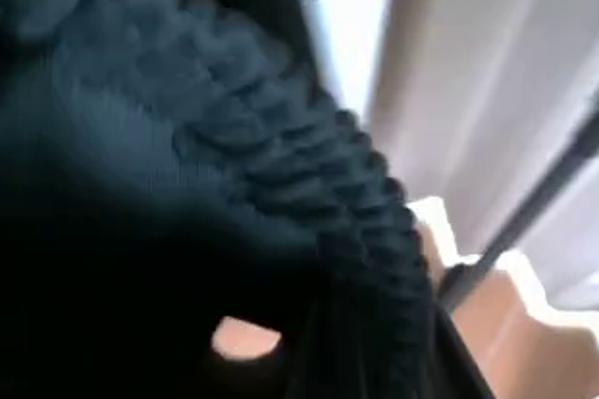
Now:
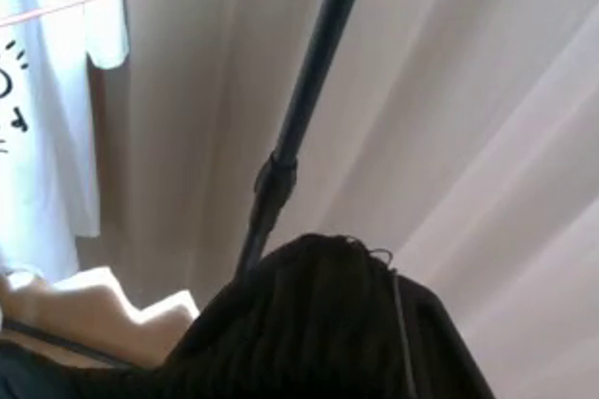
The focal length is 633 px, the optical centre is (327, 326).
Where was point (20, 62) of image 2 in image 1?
out of view
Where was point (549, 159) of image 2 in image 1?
out of view
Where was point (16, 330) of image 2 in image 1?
hidden
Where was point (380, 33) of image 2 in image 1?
out of view
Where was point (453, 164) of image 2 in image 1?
out of view
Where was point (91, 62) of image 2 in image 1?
out of view
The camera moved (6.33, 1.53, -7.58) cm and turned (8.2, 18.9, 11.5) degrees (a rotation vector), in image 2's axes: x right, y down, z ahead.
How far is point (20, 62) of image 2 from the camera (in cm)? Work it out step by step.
In image 1: out of view, so can't triangulate
Depth by eye ≈ 62.8 cm
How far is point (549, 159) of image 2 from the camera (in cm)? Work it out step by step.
In image 1: out of view, so can't triangulate
Depth by eye ≈ 74.9 cm
